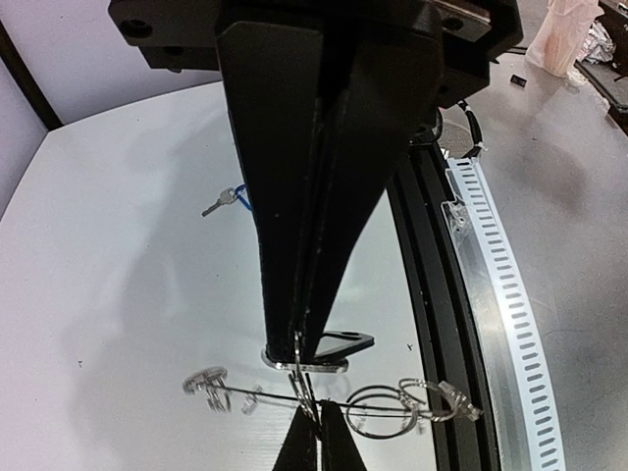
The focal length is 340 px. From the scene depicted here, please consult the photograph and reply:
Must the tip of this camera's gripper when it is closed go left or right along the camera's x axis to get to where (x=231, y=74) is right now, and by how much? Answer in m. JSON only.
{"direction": "left", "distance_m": 0.016}

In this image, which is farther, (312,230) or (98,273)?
(98,273)

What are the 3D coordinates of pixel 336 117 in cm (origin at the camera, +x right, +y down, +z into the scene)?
(0.5, -2.3, 6.1)

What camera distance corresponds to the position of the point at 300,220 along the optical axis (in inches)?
2.64

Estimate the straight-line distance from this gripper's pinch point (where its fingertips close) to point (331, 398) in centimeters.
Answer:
20.2

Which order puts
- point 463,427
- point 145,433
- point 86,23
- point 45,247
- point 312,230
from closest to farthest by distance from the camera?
point 312,230, point 463,427, point 145,433, point 45,247, point 86,23

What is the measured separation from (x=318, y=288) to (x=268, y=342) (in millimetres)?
20

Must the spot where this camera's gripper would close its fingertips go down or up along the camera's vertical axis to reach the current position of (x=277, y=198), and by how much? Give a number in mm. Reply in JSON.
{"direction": "up", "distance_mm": 61}

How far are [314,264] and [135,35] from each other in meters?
0.068

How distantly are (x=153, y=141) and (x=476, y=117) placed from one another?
0.516 meters

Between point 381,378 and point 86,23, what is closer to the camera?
point 381,378

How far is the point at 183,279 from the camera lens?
356mm

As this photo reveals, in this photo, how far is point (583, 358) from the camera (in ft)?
0.816

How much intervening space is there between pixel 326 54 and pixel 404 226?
32.0 cm

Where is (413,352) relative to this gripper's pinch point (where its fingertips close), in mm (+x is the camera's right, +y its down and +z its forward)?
(93, 51, 194)

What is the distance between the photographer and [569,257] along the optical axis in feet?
1.018

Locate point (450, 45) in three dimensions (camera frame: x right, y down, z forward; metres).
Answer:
(0.041, -0.055, 0.080)

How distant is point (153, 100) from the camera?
0.582 m

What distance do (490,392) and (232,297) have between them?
10.60 inches

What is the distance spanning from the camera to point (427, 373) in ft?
0.901

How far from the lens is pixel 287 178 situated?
63 mm

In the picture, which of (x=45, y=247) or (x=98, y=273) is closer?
(x=98, y=273)

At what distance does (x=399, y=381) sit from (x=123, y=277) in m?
0.330

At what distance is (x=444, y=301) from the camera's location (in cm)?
30.9

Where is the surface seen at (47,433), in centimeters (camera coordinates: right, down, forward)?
(-30.4, 22.7, 26.2)

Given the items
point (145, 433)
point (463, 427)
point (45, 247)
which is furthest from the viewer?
point (45, 247)

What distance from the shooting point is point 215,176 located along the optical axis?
1.432 ft
